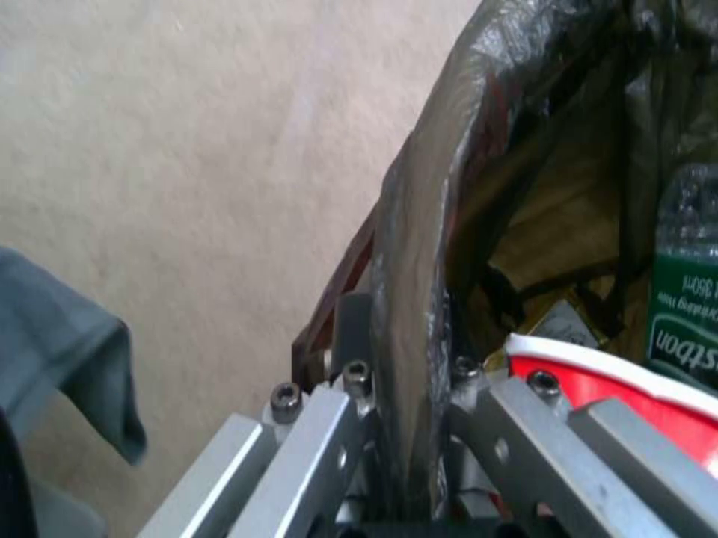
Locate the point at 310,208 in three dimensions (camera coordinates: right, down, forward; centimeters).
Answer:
(-6.7, -6.4, 51.8)

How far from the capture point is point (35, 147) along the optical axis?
513 millimetres

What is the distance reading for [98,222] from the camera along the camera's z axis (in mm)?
463

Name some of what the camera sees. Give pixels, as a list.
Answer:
- cup (636, 395)

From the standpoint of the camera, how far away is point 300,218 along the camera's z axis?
507 millimetres

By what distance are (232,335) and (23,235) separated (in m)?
0.27

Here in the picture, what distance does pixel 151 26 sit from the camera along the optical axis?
2.331 ft

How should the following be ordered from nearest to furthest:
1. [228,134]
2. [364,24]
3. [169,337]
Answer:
[169,337] → [228,134] → [364,24]

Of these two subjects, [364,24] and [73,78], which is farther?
[364,24]

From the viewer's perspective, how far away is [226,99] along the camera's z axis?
62.5cm

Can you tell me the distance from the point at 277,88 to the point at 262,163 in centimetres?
16.4

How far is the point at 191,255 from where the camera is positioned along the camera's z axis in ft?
1.50

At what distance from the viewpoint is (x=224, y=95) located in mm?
632

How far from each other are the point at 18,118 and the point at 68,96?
70mm

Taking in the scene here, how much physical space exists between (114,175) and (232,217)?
176 mm

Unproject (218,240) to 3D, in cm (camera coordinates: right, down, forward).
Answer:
(-18.0, -2.8, 47.0)

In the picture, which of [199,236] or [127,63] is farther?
[127,63]

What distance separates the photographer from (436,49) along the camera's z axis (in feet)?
2.62
